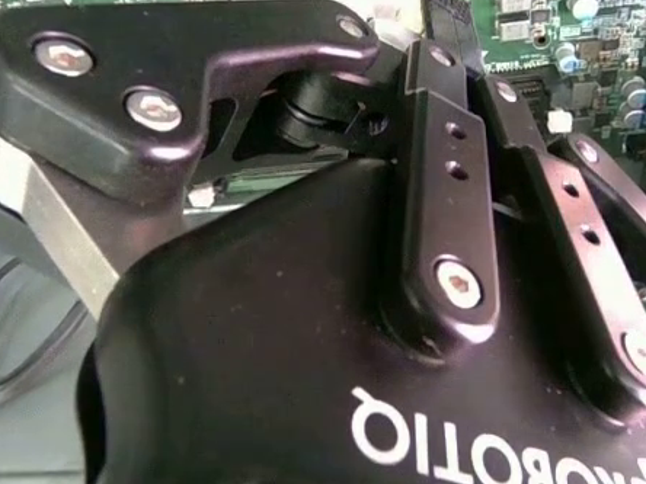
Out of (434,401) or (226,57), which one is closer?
(434,401)

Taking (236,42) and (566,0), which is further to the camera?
(566,0)

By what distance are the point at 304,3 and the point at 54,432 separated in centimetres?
16.3

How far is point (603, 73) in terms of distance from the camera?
7.93 inches

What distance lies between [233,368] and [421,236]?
2.6 cm

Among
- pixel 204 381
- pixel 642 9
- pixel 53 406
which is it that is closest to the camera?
pixel 204 381

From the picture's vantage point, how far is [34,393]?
210 mm

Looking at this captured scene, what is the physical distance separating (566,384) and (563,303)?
0.44 inches

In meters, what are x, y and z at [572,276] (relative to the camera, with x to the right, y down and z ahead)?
(0.032, 0.005, 0.073)

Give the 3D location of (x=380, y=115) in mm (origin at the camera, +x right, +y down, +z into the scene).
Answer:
(11, -24, 110)

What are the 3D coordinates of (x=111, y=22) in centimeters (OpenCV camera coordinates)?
(-2.9, -3.0, 7.9)

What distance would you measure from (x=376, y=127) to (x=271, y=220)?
0.154ft

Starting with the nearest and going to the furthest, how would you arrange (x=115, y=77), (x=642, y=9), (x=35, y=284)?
(x=115, y=77)
(x=642, y=9)
(x=35, y=284)

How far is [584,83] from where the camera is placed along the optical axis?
0.20 meters

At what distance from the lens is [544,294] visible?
0.08 m

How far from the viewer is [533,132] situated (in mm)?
106

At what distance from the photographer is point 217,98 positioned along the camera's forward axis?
8.7 cm

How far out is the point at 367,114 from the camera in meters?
0.11

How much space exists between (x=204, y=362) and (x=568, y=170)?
0.07 metres

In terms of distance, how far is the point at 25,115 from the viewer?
0.07m

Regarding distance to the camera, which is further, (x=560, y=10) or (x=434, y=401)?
(x=560, y=10)

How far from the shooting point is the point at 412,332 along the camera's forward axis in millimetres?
61

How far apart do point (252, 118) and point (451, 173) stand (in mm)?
40
